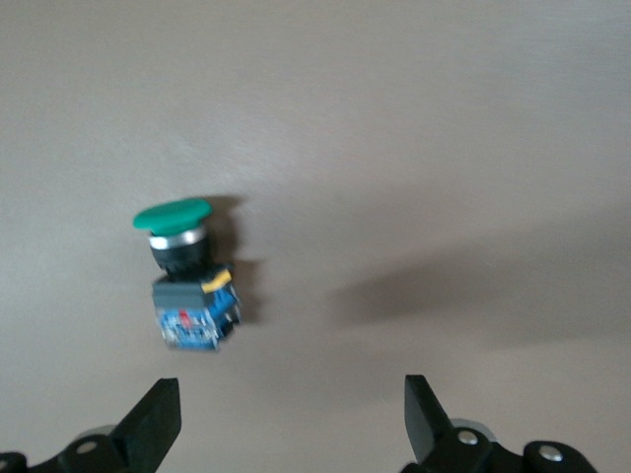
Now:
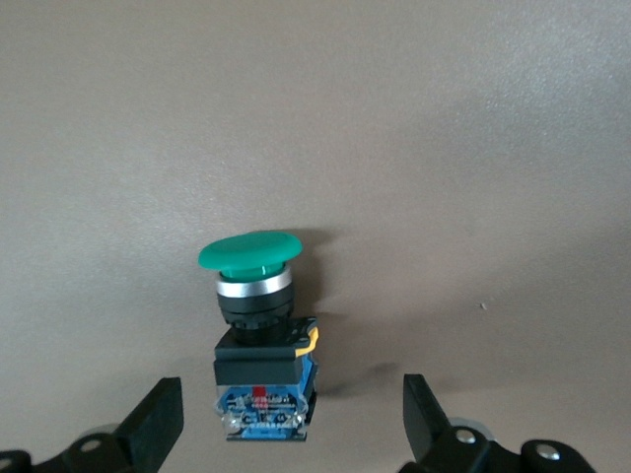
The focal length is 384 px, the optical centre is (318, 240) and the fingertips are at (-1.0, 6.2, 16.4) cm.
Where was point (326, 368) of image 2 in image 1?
[245, 301]
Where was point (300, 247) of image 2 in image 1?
[208, 210]
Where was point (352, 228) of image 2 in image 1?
[255, 195]
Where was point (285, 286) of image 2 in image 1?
[199, 240]
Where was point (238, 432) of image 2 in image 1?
[174, 343]
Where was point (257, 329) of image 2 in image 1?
[178, 272]
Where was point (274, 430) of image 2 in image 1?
[197, 343]
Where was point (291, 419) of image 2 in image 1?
[206, 336]
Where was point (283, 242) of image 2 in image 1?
[195, 207]
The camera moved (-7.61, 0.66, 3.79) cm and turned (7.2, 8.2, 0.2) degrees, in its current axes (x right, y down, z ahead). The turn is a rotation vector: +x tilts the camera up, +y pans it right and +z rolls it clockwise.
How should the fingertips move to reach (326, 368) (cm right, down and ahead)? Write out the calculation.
In image 1: (245, 301)
Lens distortion: small
Without the rotation = (245, 301) rotated by (-7.2, -8.2, -0.2) degrees = (183, 356)
Disparity in x = 183 - 326 = -143 px
Pixels from centre = 183 - 318 = -135 px
Depth = (focal length · move right - pixels from centre · move ahead) / disparity = (384 · (-7.61) - (-135) · 3.79) / (-143) = (-2922.24 - (-511.65)) / (-143) = -2410.59 / (-143) = 16.9 cm
Right of the camera = (x - centre x) · depth / focal length = (326 - 318) · 16.9 / 384 = 0.4 cm
Down from the camera = (y - centre y) · depth / focal length = (368 - 240) · 16.9 / 384 = 5.6 cm
From the fingertips = (right, down, depth) - fingertips = (0.4, 5.6, 16.9) - (-1.0, 6.2, 16.4) = (1.4, -0.6, 0.5) cm
Is that point where the fingertips would close? maybe
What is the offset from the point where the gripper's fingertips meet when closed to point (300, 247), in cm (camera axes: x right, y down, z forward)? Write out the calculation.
In image 1: (208, 210)
Lens distortion: small
Without the rotation = (208, 210) rotated by (-7.2, -8.2, -0.2) degrees = (146, 259)
Disparity in x = 146 - 300 = -154 px
Pixels from centre = 146 - 318 = -172 px
Depth = (focal length · move right - pixels from centre · move ahead) / disparity = (384 · (-7.61) - (-172) · 3.79) / (-154) = (-2922.24 - (-651.88)) / (-154) = -2270.36 / (-154) = 14.7 cm
Right of the camera = (x - centre x) · depth / focal length = (300 - 318) · 14.7 / 384 = -0.7 cm
Down from the camera = (y - centre y) · depth / focal length = (247 - 240) · 14.7 / 384 = 0.3 cm
From the fingertips = (right, down, depth) - fingertips = (-0.7, 0.3, 14.7) - (-1.0, 6.2, 16.4) = (0.3, -5.9, -1.7) cm
Is that point where the fingertips would close? no
